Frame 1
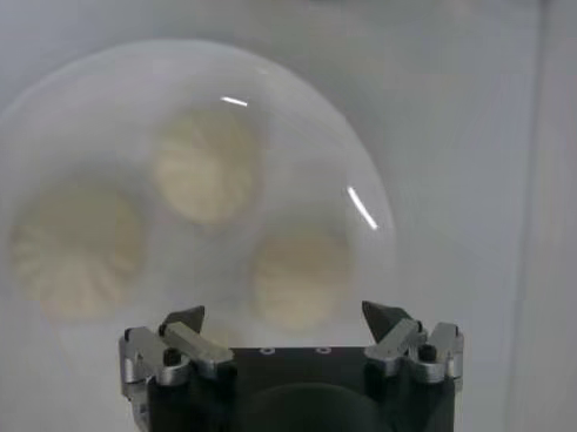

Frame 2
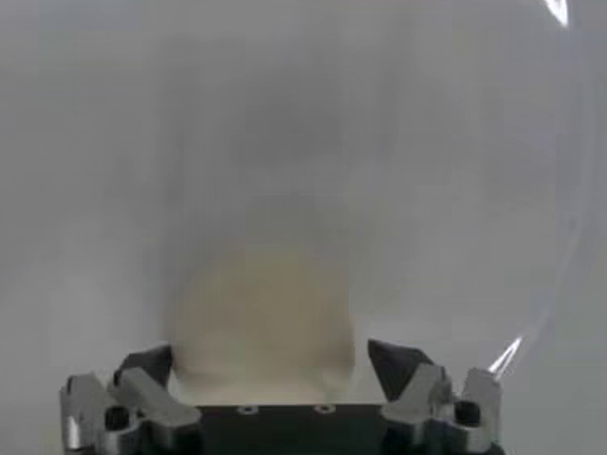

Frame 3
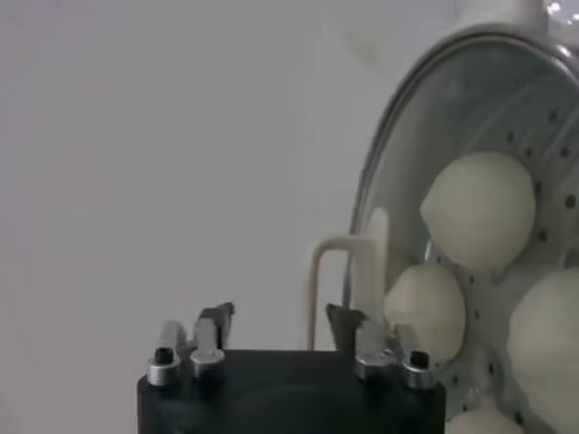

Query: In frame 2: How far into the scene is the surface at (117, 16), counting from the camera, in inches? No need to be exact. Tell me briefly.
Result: Somewhere near 8 in.
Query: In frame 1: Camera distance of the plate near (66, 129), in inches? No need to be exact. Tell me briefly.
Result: Roughly 9 in from the viewpoint.
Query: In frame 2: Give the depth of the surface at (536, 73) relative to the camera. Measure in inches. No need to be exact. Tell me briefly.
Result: The camera is 10 in from the surface at (536, 73).
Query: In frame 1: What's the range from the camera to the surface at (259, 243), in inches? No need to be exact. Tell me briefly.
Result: Its depth is about 12 in.
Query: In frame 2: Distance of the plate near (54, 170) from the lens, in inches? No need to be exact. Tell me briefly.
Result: 8 in from the camera.
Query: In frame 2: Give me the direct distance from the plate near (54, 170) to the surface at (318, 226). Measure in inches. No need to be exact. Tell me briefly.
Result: I'd say 4 in.
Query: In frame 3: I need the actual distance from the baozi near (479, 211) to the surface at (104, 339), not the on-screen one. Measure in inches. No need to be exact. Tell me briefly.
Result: About 19 in.
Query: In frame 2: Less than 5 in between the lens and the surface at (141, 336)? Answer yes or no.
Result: No.
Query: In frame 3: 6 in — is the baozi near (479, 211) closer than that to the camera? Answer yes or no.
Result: No.
